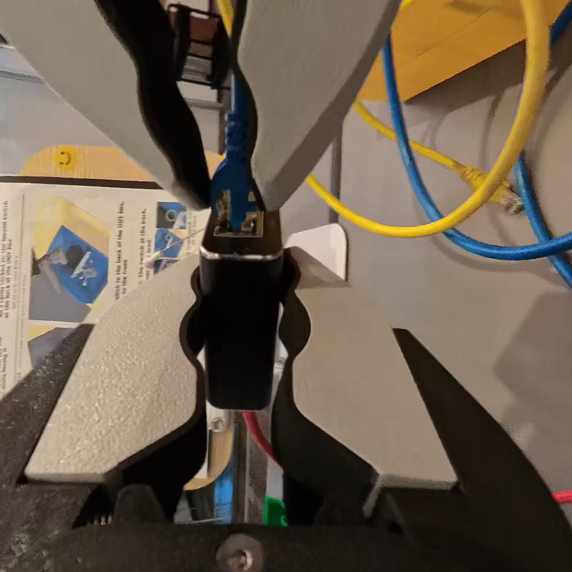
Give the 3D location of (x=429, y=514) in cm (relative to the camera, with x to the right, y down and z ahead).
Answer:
(2.0, 3.4, 6.1)

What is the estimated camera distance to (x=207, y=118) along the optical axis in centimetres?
409.6

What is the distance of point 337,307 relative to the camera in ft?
0.337

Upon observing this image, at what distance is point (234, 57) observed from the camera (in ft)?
0.210

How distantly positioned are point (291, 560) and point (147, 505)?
2.2cm

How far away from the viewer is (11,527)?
52 millimetres

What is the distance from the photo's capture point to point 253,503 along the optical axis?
2.894 meters

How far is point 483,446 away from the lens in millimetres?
72

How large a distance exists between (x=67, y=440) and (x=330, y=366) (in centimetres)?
5.2

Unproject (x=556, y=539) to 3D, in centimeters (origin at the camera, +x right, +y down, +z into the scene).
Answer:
(3.7, 3.6, 6.1)

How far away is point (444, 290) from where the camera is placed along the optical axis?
31.5cm

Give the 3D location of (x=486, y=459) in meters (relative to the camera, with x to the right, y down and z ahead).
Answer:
(0.032, 0.029, 0.070)

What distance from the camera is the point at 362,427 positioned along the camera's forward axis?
2.85 inches

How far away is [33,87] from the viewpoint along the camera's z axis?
342.2 cm
